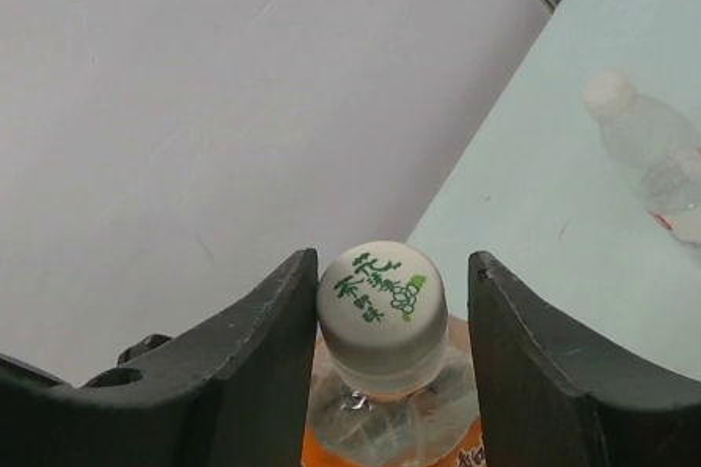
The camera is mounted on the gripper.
Given the bottle near (664,159) and the white cap near (381,294), the farther one from the lens is the bottle.
To grasp the white cap near (381,294), the gripper must open about 1 in.
